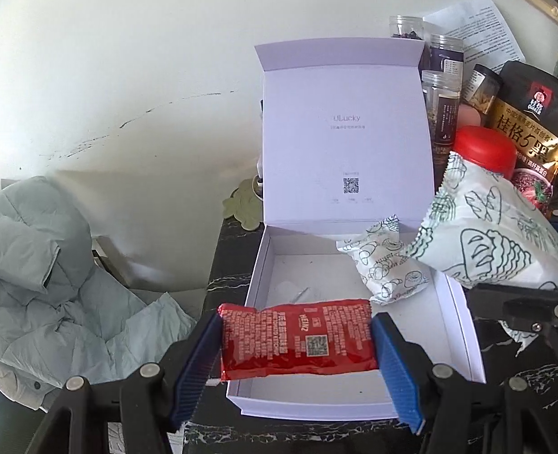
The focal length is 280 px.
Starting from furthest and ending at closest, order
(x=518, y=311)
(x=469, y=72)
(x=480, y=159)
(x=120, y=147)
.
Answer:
(x=120, y=147), (x=469, y=72), (x=480, y=159), (x=518, y=311)

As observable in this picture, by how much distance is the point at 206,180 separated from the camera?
58.2cm

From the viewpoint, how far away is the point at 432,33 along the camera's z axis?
0.333 metres

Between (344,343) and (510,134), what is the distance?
45.8 cm

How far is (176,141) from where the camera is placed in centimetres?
52.4

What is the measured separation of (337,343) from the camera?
0.105m

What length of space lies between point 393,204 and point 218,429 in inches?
12.97

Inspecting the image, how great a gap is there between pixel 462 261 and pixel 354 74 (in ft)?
1.102

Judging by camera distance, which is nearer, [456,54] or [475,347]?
[475,347]

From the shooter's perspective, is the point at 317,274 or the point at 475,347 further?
the point at 317,274

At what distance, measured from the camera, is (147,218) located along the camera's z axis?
25.51 inches

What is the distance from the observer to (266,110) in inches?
14.11

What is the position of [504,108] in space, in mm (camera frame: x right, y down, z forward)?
(381, -214, 324)

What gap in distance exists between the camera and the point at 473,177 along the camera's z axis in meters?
0.114

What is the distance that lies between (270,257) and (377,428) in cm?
24.7

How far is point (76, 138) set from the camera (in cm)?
50.2

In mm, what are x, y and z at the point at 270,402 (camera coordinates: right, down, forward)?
(-9, 137, 186)

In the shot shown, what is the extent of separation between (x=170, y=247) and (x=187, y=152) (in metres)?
0.289

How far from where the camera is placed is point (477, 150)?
0.288 metres

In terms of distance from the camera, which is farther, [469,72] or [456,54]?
[469,72]

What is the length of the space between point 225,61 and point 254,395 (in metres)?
0.506

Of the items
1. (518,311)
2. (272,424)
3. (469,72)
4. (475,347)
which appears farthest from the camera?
(469,72)

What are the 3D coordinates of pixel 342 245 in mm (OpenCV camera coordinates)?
(72, 21, 308)
